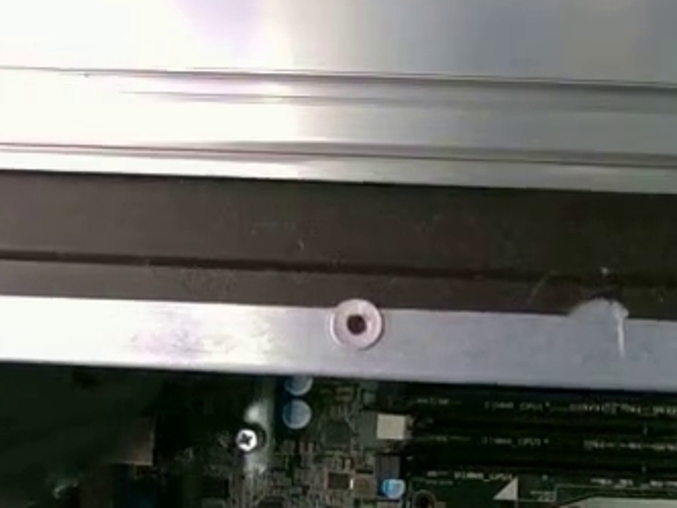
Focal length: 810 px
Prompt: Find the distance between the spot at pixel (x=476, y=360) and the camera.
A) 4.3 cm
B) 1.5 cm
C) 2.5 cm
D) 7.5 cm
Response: D)

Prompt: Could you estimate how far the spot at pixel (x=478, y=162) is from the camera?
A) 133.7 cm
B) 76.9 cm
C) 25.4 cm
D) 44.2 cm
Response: C)

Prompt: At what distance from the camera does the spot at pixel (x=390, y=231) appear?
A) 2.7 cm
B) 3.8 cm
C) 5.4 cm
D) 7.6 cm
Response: D)

